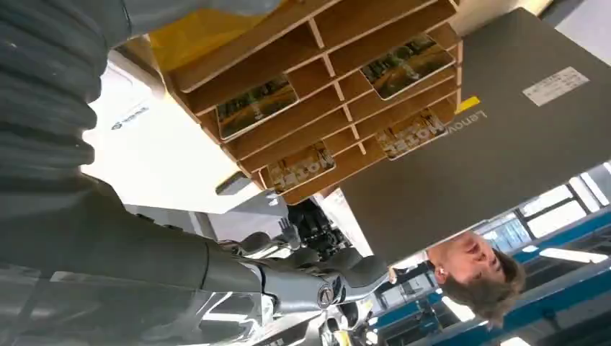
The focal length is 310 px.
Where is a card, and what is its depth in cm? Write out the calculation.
Position in the image: (414, 60)
Endpoints: (372, 85), (440, 46)
Apparent size = √((440 - 372)² + (85 - 46)²) = 78 px
Real size ≈ 5.3 cm
Distance from the camera = focal length × real size / apparent size = 310 × 5.3 / 78 = 21.1 cm
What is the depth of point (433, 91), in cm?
28.3
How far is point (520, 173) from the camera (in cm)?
35.4
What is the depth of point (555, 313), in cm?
332.2
